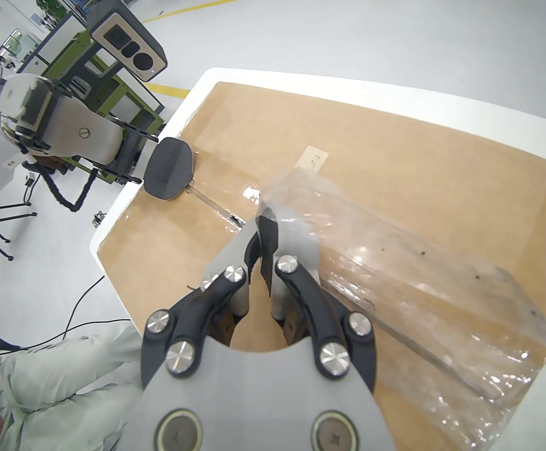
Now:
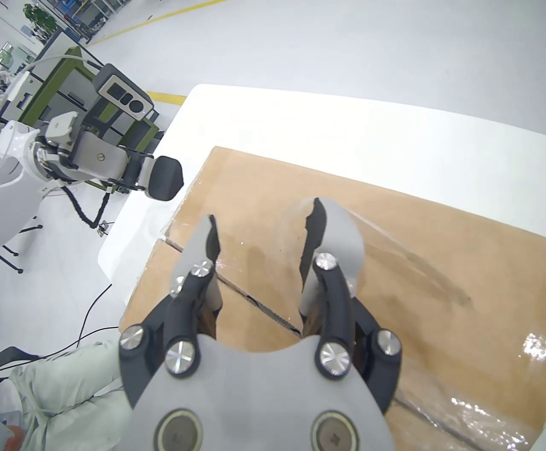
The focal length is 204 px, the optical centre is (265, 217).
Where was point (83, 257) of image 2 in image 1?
[76, 247]
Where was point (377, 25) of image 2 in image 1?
[391, 31]
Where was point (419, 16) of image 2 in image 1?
[434, 25]
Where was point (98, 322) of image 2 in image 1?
[87, 315]
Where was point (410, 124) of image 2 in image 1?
[443, 114]
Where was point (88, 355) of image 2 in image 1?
[73, 350]
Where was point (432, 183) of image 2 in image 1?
hidden
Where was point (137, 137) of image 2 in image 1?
[141, 128]
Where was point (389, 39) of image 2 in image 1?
[403, 45]
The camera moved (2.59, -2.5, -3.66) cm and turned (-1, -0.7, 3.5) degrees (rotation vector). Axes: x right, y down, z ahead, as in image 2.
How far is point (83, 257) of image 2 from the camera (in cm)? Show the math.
In image 1: (76, 247)
Lens distortion: too large to triangulate
Depth by eye ≈ 160.6 cm
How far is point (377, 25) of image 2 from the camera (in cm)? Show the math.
In image 1: (391, 31)
Lens distortion: too large to triangulate
Depth by eye ≈ 116.2 cm
